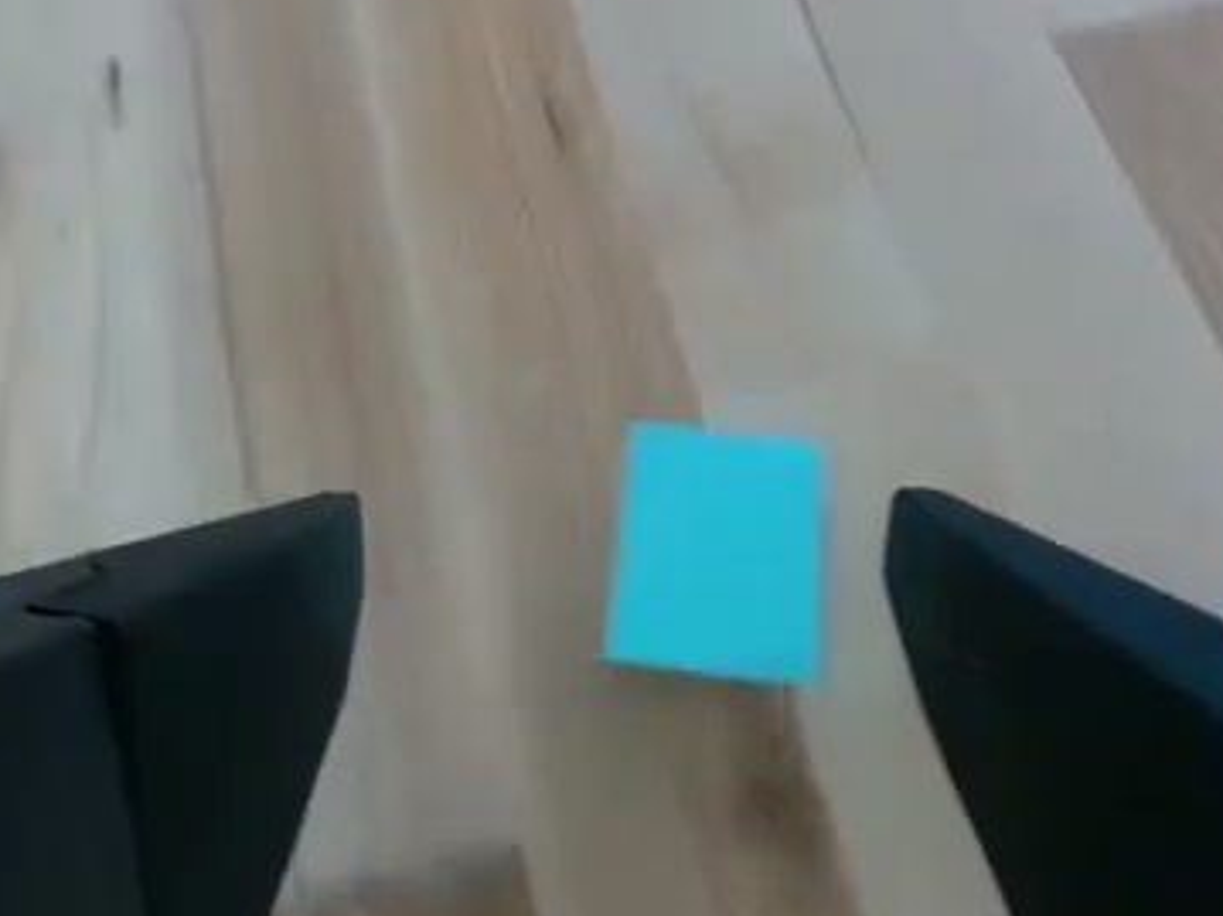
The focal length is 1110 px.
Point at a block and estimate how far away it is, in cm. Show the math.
Position in the image: (717, 553)
Edge pixels: (709, 675), (737, 435)
Apparent size = √((737 − 709)² + (675 − 435)²) = 242 px
Actual size ≈ 3.5 cm
Distance from the camera = focal length × actual size / apparent size = 1110 × 3.5 / 242 = 16.1 cm
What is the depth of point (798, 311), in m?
0.19
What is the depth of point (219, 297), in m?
0.20
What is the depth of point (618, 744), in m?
0.16
